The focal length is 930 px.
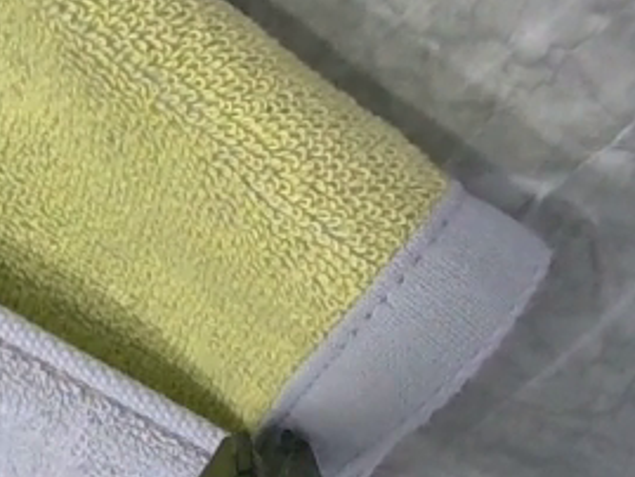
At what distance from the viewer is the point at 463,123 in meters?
0.14

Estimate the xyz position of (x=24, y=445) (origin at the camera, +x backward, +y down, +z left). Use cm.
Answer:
(-17.0, 3.9, 5.5)

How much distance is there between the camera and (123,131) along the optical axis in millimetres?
139

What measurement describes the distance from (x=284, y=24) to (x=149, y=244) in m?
0.04

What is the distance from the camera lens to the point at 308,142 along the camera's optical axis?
0.13m

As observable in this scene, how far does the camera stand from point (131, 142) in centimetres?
13.9

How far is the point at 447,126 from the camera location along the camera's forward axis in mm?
137

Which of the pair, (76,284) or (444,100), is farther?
(76,284)

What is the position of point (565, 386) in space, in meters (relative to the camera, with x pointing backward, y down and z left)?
(-0.153, 0.024, -0.041)

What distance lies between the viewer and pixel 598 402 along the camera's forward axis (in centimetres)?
15.3

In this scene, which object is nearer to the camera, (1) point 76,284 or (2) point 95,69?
(2) point 95,69

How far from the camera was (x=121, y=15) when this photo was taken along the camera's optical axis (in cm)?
13.1

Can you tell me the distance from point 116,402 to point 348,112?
6.5 centimetres

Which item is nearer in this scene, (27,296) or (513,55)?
(513,55)

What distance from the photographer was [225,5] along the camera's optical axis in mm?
133

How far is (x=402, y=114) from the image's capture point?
0.14 metres

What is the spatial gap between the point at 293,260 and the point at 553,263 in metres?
0.04

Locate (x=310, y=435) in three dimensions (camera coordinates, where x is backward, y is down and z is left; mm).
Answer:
(-152, 33, 1)

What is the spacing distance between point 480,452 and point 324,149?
0.212 ft

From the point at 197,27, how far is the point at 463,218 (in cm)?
4.6

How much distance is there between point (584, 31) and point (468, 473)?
80 mm
